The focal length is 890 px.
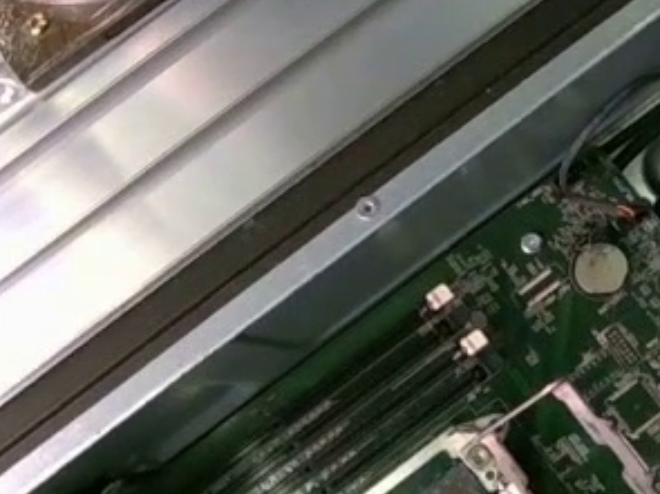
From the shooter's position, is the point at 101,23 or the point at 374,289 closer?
the point at 374,289

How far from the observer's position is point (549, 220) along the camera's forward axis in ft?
1.084

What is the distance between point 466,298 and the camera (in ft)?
1.089

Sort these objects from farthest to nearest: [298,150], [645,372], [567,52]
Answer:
[298,150] → [645,372] → [567,52]

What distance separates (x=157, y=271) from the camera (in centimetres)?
38.1

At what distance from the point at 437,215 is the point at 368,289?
1.83 inches

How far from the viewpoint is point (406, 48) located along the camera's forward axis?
0.371 meters

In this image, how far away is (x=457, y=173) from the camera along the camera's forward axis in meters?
0.193

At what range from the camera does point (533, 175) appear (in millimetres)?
320

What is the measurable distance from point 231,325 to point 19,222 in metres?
0.232

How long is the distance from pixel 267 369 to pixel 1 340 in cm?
13.3

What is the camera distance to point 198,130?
386 mm

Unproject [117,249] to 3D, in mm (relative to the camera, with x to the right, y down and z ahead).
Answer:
(-87, 1, 386)

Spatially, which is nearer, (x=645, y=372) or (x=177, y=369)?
(x=177, y=369)

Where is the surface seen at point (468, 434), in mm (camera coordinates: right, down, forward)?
(51, 69, 322)

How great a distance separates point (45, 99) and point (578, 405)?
0.258 metres

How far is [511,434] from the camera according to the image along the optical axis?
0.322 metres

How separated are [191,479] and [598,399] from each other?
0.156m

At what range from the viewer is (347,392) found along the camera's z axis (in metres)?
0.334

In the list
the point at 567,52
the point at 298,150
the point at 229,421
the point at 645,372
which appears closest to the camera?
the point at 567,52

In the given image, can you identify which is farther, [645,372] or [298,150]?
[298,150]

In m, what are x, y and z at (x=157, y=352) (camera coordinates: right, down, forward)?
(-0.036, 0.022, 0.195)

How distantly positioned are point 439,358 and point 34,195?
0.189 metres
